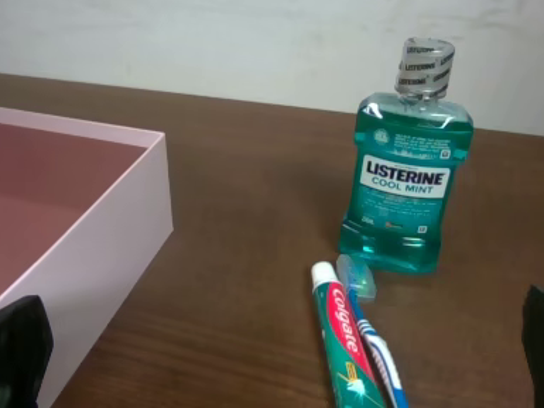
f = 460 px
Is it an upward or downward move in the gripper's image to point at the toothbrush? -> Down.
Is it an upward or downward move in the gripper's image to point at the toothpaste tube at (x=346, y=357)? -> Down.
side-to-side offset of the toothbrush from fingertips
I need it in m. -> 0.064 meters right.
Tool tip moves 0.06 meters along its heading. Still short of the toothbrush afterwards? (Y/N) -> Y.
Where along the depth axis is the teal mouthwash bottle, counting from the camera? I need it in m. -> 0.296 meters.
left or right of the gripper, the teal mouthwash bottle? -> Right.
